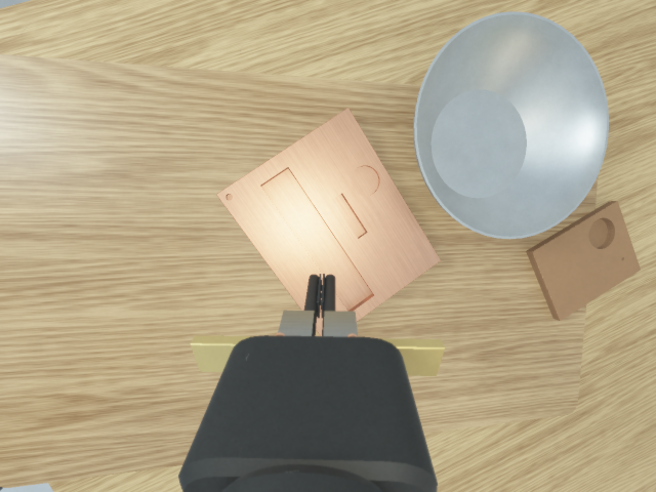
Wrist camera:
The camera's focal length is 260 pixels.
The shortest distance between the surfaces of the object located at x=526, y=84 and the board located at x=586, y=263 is 0.055 meters.
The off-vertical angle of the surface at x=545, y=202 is 40 degrees.
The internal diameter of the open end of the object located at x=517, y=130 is 0.204 meters.
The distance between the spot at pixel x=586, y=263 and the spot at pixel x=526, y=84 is 0.230 meters.
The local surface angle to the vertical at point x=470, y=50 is 41 degrees.
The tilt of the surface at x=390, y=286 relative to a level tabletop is 0 degrees.
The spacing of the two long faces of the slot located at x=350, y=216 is 0.012 meters.
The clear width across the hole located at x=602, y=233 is 0.039 meters.
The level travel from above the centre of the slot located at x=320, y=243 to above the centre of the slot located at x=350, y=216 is 0.042 meters.
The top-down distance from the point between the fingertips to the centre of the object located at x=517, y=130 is 0.233 meters.
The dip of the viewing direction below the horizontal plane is 80 degrees.
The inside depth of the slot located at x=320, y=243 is 0.008 meters.
